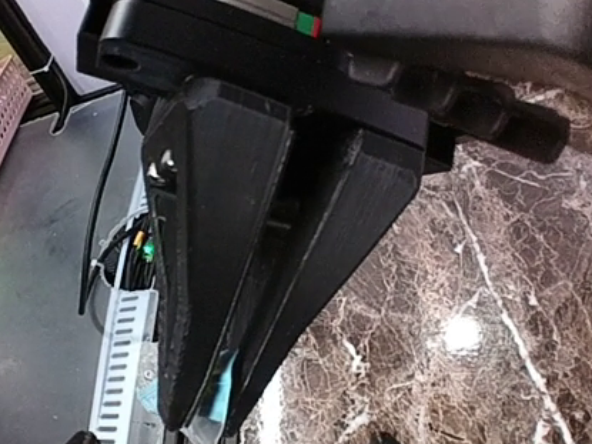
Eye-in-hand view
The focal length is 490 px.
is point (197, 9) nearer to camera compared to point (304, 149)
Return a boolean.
True
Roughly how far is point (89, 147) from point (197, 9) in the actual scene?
Straight-line distance, point (89, 147) to point (197, 9): 552 mm.
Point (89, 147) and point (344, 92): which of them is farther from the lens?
As for point (89, 147) and point (344, 92), the farther away is point (89, 147).
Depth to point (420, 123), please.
The camera's distance to point (420, 123) comes out to 101 mm.
